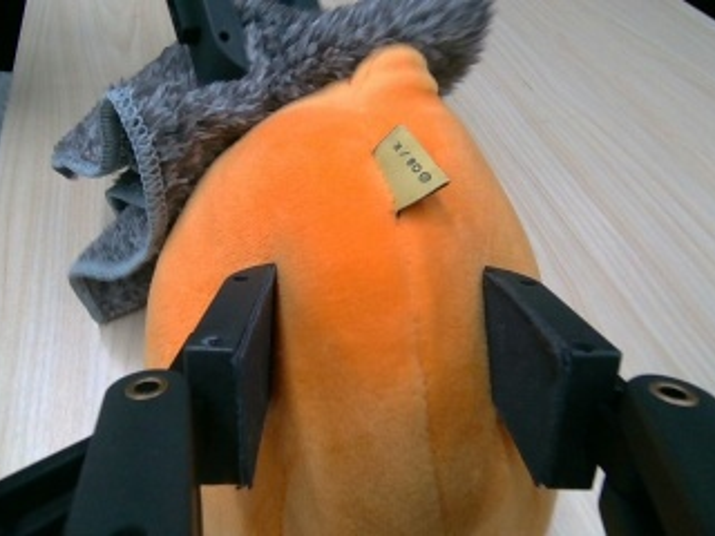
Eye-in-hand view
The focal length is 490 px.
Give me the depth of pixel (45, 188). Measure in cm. 23.9
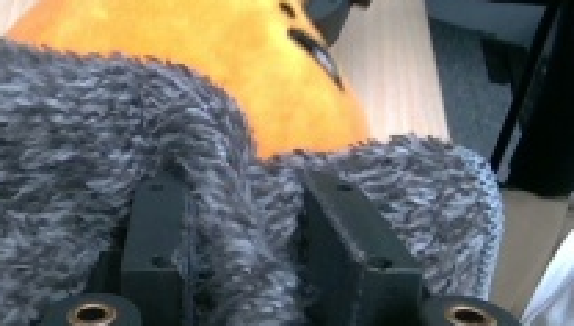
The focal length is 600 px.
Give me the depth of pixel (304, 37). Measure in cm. 15.9
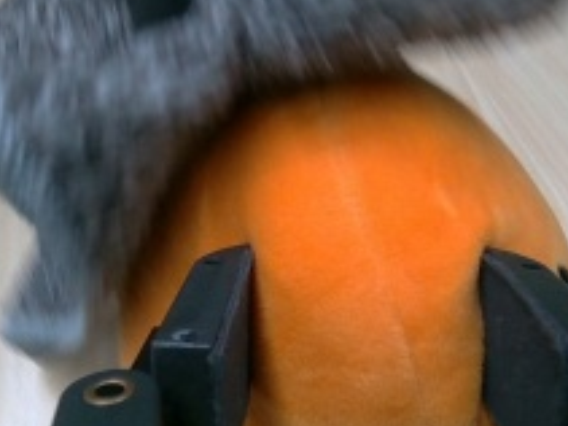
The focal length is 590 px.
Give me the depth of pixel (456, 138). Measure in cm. 10.5
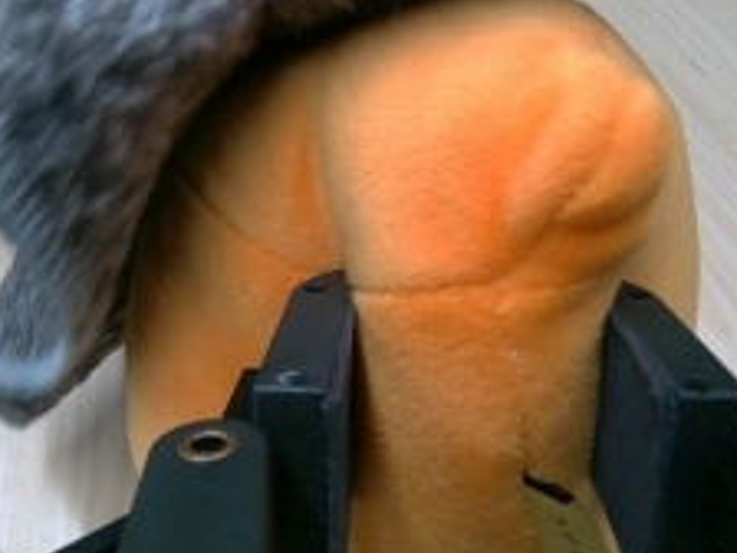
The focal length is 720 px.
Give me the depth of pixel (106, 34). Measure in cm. 9.1
